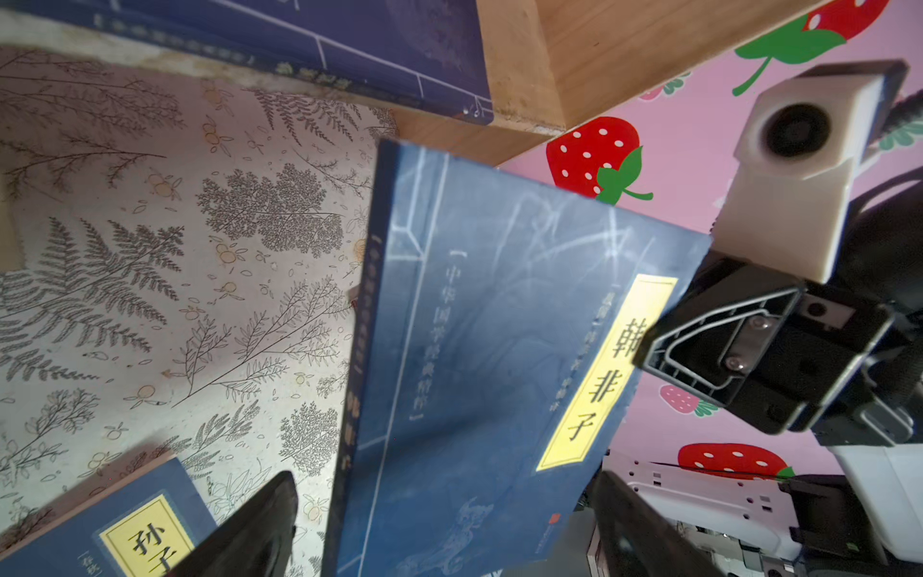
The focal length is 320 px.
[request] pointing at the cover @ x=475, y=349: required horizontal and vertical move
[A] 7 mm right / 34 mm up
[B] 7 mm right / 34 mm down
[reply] A
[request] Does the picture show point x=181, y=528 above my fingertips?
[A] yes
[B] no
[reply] B
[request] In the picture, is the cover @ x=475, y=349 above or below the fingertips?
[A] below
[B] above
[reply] B
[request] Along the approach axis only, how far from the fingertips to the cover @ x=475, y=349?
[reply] 14 mm
